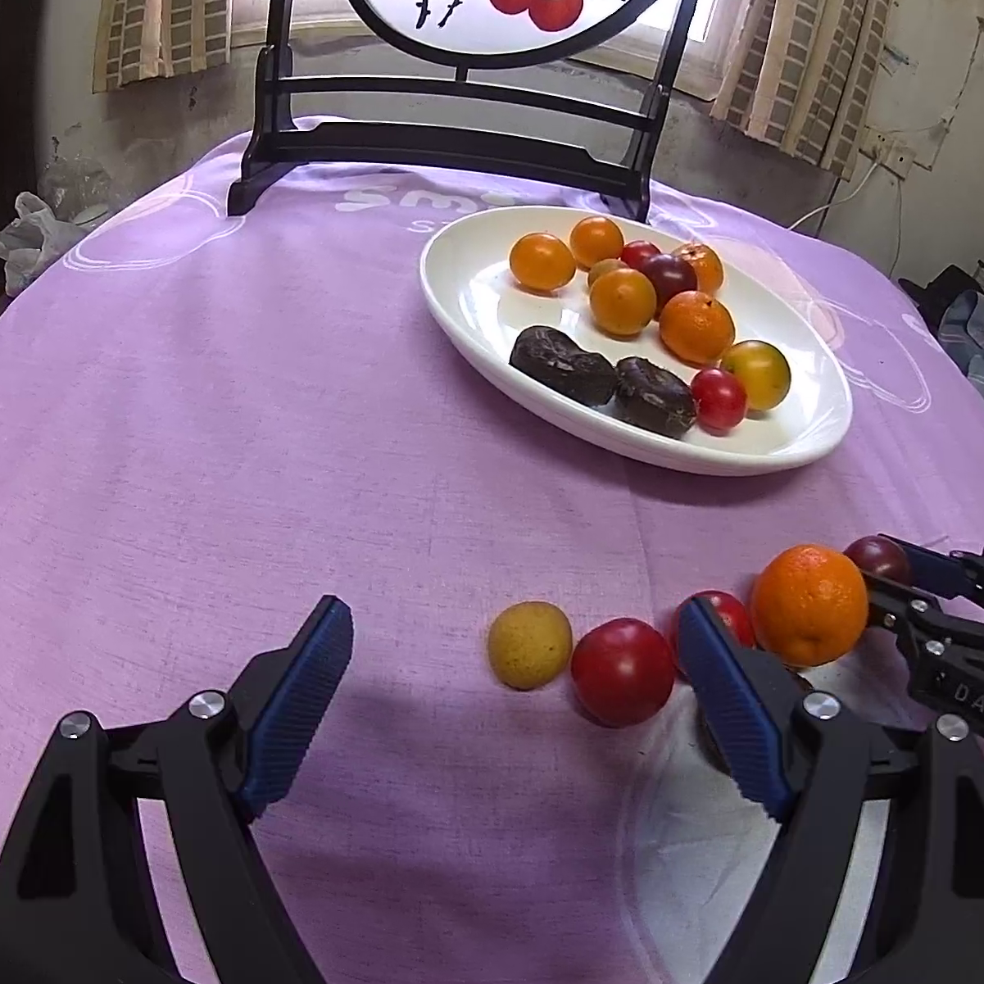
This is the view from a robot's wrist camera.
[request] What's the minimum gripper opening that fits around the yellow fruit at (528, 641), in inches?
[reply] I'd put it at 1.0 in.
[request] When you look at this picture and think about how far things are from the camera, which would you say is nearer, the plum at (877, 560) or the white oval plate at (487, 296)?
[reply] The plum, it seems.
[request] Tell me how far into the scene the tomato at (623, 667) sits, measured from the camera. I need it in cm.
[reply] Somewhere near 13.2 cm.
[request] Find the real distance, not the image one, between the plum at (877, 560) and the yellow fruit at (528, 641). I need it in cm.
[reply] Estimated: 15.3 cm.
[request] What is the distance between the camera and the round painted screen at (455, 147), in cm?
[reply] 37.8 cm.
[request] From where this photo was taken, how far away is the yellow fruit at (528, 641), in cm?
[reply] I'd estimate 13.6 cm.
